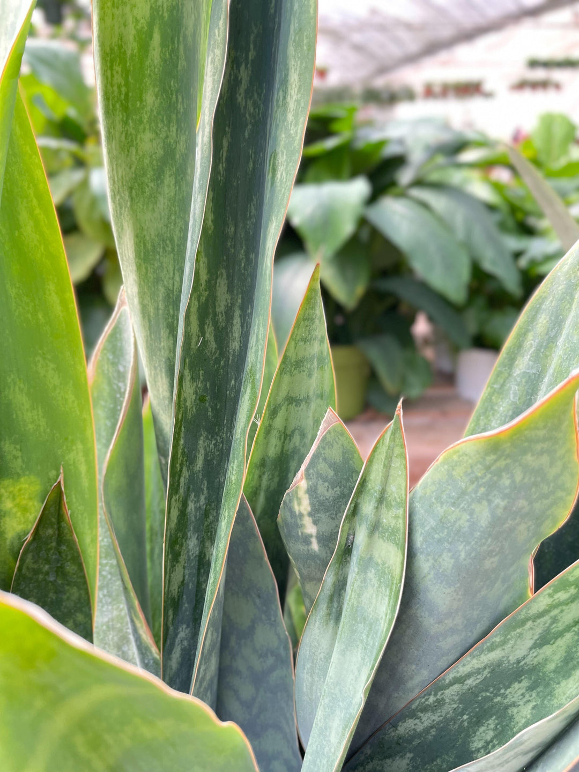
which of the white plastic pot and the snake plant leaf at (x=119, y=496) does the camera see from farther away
white plastic pot

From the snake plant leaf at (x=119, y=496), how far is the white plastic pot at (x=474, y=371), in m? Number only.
1.75

